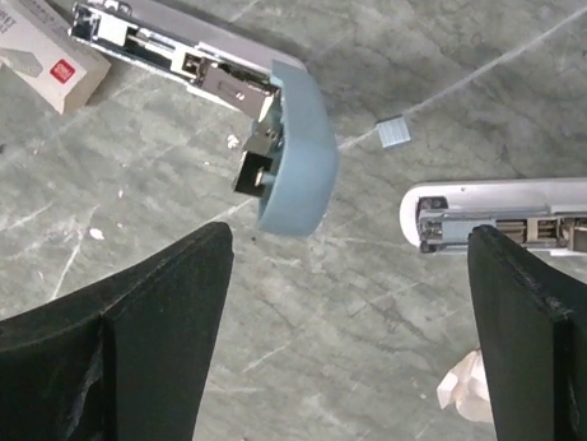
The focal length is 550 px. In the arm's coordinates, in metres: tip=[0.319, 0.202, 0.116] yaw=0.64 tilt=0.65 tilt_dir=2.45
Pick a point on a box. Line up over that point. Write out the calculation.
Box: at (37, 68)
Spot straight below the gripper: (400, 152)
Offset right in the picture ≈ -0.159 m
Offset up in the picture ≈ 0.039 m
Picture right, in the arm's axes = (cos(yaw), sin(yaw)) = (cos(0.64), sin(0.64)) = (0.802, 0.597)
Picture up, in the arm's axes = (-sin(yaw), cos(yaw)) = (-0.597, 0.802)
Move = offset right × picture right + offset up × picture up = -0.159 × (0.802, 0.597) + 0.039 × (-0.597, 0.802) = (-0.151, -0.064) m
New position = tip + move = (0.319, 0.202) + (-0.151, -0.064) = (0.168, 0.138) m
Distance to move = √((-0.151)² + (-0.064)²) = 0.164 m
Lined up to begin with (within 0.02 m)? 0.164 ≥ 0.02, so no
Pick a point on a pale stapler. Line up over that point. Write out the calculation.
Pale stapler: at (546, 214)
Spot straight below the gripper: (400, 152)
Offset right in the picture ≈ 0.063 m
Offset up in the picture ≈ -0.018 m
Picture right, in the arm's axes = (cos(yaw), sin(yaw)) = (cos(0.64), sin(0.64)) = (0.802, 0.597)
Picture up, in the arm's axes = (-sin(yaw), cos(yaw)) = (-0.597, 0.802)
Move = offset right × picture right + offset up × picture up = 0.063 × (0.802, 0.597) + (-0.018) × (-0.597, 0.802) = (0.061, 0.023) m
New position = tip + move = (0.319, 0.202) + (0.061, 0.023) = (0.380, 0.225) m
Distance to move = √(0.061² + 0.023²) = 0.065 m
Lined up to begin with (within 0.02 m)? 0.065 ≥ 0.02, so no
